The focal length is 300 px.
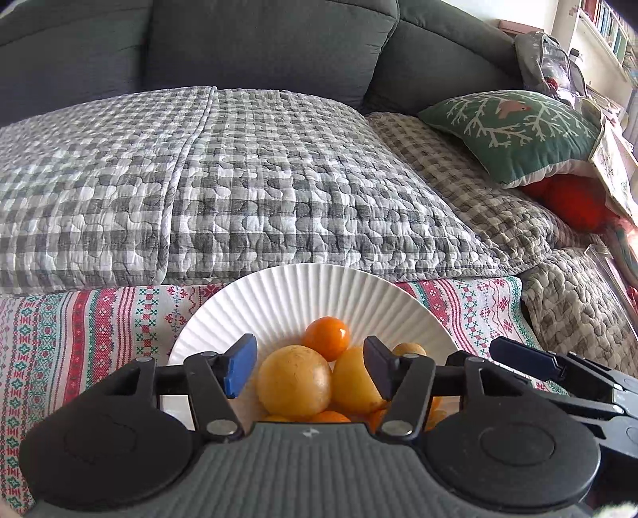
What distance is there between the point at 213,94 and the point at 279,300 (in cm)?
51.7

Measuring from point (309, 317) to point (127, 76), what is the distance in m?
0.717

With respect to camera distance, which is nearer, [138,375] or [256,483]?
[256,483]

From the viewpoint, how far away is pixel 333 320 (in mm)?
206

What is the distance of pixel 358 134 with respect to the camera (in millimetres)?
479

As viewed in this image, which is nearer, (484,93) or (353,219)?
(353,219)

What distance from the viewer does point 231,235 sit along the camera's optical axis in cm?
25.8

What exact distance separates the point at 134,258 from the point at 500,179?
19.19 inches

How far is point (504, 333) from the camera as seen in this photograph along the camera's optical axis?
0.912ft

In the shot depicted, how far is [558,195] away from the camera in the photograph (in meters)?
0.398

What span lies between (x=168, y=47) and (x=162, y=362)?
2.281 ft

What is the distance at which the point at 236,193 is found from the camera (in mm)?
270

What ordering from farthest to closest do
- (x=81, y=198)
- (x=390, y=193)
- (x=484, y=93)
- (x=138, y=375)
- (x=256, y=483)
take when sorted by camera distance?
(x=484, y=93) → (x=390, y=193) → (x=81, y=198) → (x=138, y=375) → (x=256, y=483)

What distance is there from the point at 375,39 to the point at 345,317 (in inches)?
27.12

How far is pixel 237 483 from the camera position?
43 millimetres

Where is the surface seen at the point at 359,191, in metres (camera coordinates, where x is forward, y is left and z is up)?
(0.311, -0.053, 0.088)

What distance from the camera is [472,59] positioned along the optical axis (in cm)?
59.4

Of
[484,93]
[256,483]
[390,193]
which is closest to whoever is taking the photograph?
[256,483]

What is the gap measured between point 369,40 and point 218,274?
665mm

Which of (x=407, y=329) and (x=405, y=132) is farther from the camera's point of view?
(x=405, y=132)

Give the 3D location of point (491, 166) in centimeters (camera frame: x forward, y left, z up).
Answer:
(39.0, -29.0, 17.0)

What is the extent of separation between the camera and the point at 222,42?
0.494 meters

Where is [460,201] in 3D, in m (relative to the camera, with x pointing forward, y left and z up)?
(0.406, -0.231, 0.109)
